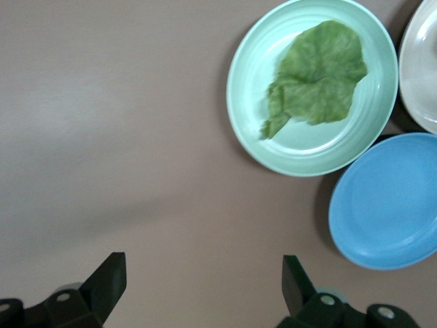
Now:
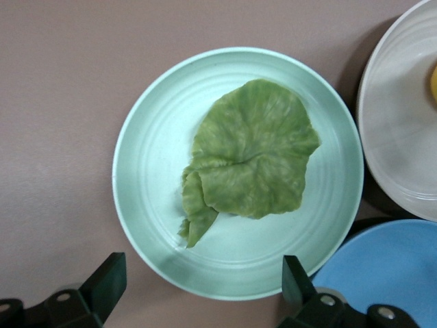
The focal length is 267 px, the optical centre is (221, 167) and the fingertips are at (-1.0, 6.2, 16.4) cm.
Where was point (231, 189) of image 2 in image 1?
[302, 100]
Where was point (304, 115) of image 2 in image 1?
[359, 51]
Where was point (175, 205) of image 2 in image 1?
[260, 110]
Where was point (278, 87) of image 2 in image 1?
[344, 27]
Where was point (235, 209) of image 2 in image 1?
[302, 115]
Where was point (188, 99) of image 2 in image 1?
[278, 32]
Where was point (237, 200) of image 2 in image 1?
[305, 108]
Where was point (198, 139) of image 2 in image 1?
[284, 63]
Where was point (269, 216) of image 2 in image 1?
[322, 124]
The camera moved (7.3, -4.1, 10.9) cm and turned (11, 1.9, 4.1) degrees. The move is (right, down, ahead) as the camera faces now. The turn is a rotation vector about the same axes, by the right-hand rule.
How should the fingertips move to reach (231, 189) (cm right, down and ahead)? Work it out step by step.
In image 1: (302, 100)
Lens distortion: small
With the camera's turn undone = (302, 100) rotated by (-11, -1.9, -4.1) degrees = (287, 148)
Shift in x = 287 - 231 = 56 px
Pixels from centre = 287 - 221 = 66 px
Depth = (focal length · move right - pixels from centre · move ahead) / shift = (267 · 7.3 - 66 · 10.9) / 56 = (1949.1 - 719.4) / 56 = 1229.7 / 56 = 22.0 cm
Right of the camera = (x - centre x) · depth / focal length = (231 - 221) · 22.0 / 267 = 0.8 cm
Down from the camera = (y - centre y) · depth / focal length = (189 - 167) · 22.0 / 267 = 1.8 cm
Offset = (right, down, depth) - fingertips = (0.8, 1.8, 22.0) - (-1.0, 6.2, 16.4) = (1.8, -4.4, 5.6) cm
Would the fingertips close on that exact spot? no
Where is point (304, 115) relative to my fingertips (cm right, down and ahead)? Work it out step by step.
In image 1: (359, 51)
Lens distortion: small, but there's too little parallax to triangulate reliably
Estimated depth ≈ 22.4 cm
Right of the camera = (x - centre x) · depth / focal length = (304 - 221) · 22.4 / 267 = 7.0 cm
Down from the camera = (y - centre y) · depth / focal length = (115 - 167) · 22.4 / 267 = -4.4 cm
Offset = (right, down, depth) - fingertips = (7.0, -4.4, 22.4) - (-1.0, 6.2, 16.4) = (8.0, -10.6, 6.0) cm
Would the fingertips close on that exact spot? no
